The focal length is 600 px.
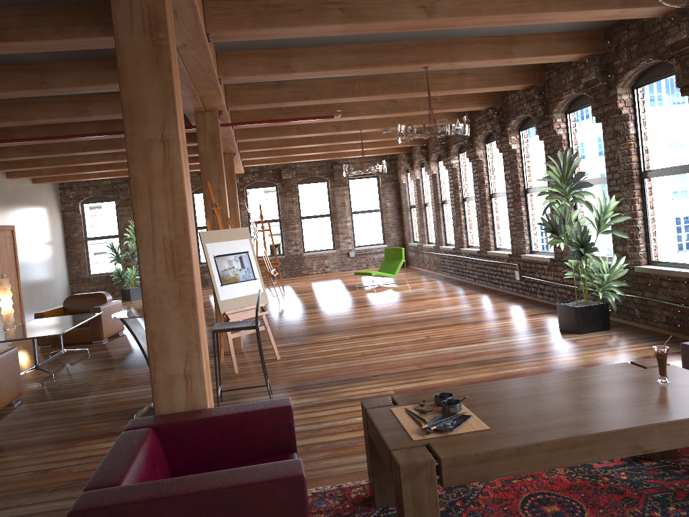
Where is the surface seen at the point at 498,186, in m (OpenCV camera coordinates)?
(2.78, -0.79, 10.72)

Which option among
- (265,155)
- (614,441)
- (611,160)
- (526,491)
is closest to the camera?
(614,441)

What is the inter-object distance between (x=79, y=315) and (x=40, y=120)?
2.78 metres

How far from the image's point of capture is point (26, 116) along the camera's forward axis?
727cm

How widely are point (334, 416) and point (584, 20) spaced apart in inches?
163

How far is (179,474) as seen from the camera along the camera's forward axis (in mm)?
3040

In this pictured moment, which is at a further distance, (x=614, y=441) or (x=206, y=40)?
(x=206, y=40)

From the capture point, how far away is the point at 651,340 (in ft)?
19.9

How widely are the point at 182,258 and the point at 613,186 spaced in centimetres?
551

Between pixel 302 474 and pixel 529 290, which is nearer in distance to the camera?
pixel 302 474

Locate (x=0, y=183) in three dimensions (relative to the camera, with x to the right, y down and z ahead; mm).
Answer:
(-7147, -986, 12379)

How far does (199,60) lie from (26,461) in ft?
11.5

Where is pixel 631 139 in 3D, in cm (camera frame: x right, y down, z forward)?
(322, -103, 668)

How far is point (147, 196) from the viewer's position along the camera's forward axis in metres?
3.23

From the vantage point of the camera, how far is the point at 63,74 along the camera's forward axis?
5.94 m

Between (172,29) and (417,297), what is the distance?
26.7 ft

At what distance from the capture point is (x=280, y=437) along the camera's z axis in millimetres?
3111

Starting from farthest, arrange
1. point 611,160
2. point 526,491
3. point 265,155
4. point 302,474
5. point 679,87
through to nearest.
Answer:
point 265,155 → point 611,160 → point 679,87 → point 526,491 → point 302,474

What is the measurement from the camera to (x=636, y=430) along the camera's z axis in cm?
250

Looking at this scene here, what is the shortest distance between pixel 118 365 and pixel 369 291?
5.90 meters

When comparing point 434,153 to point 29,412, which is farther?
point 434,153

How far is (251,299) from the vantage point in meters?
6.85

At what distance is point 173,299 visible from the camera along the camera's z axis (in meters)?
3.25
